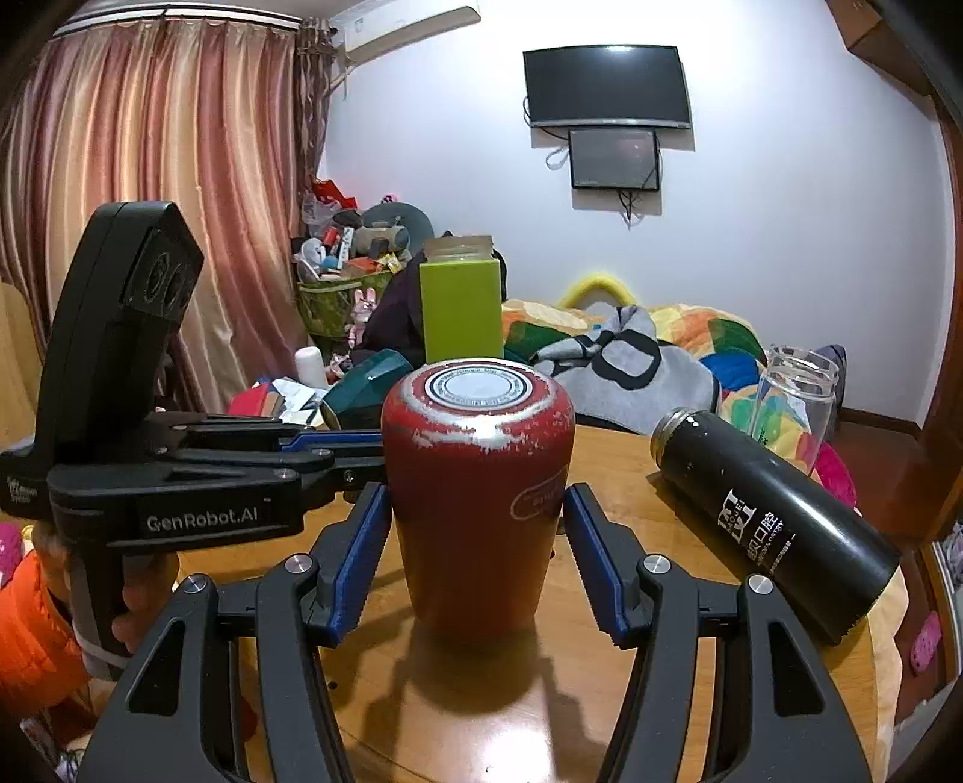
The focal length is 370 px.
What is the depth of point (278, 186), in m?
1.658
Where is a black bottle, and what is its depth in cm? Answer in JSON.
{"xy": [776, 524], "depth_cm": 14.4}
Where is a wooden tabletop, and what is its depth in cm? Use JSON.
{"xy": [572, 673], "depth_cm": 13.4}
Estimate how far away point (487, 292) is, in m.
0.264
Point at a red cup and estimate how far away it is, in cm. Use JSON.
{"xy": [478, 500], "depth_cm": 9.5}
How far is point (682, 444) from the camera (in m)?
0.227
